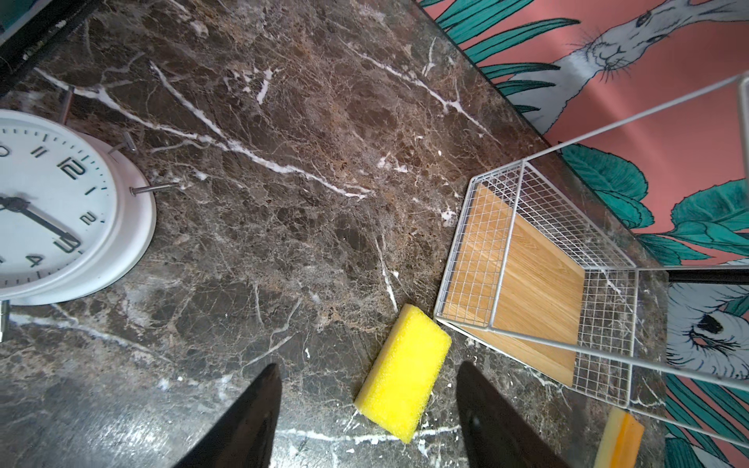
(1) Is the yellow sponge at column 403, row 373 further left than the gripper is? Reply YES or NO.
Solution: NO
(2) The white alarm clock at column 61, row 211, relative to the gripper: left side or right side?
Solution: left
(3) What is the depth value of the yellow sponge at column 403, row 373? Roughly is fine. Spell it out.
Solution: twenty-nine centimetres
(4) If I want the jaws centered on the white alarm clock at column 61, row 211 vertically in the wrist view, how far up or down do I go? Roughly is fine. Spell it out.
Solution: up: two centimetres
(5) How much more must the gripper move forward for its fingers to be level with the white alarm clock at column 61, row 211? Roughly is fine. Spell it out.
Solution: nine centimetres
